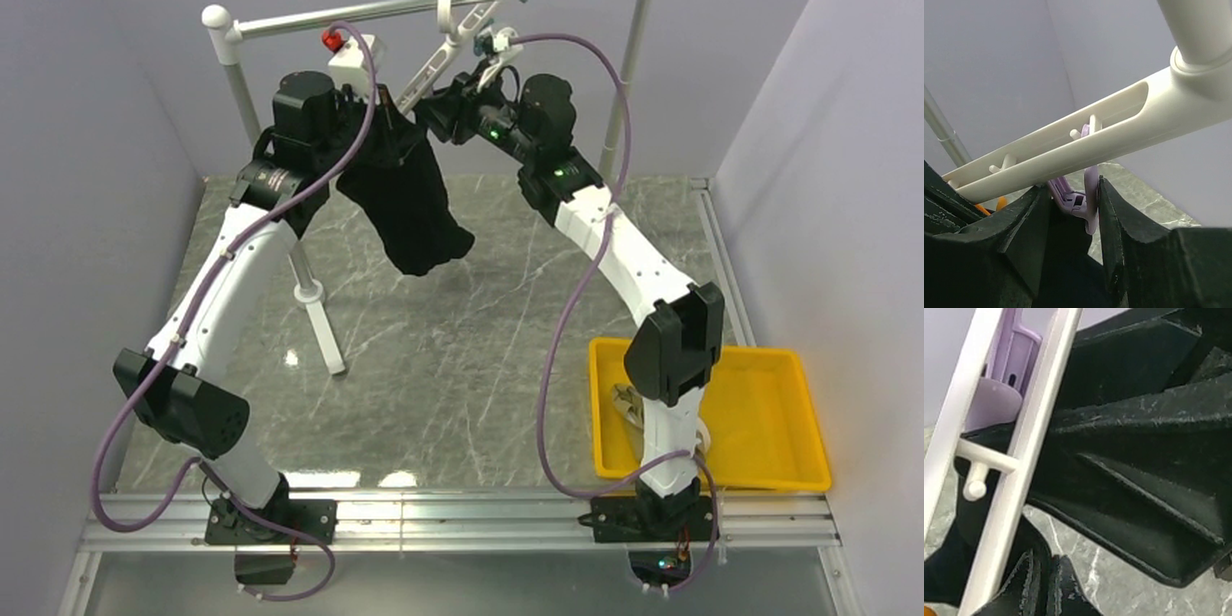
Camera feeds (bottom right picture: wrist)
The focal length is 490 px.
**What is the distance between the camera and the point at (1016,525)?**
About 11.3 cm.

**distance from the point at (1003,333) to the point at (1016,525)?**
I'd say 5.0 cm.

**From this vantage point, how far off is the point at (1121,421)?**
Close to 12.3 cm.

**Tell me how far into the scene the point at (989,365) sits, measured from the camera.**
Looks like 13.2 cm.

**Could you estimate how far the point at (1040,477) is from the camera?**
Approximately 13.8 cm.

**the depth at the point at (930,354)?**
I'd estimate 54.0 cm.

**What's the as-the-crow-flies distance from the point at (989,365) to the point at (1121,421)?**
Around 3.9 cm.

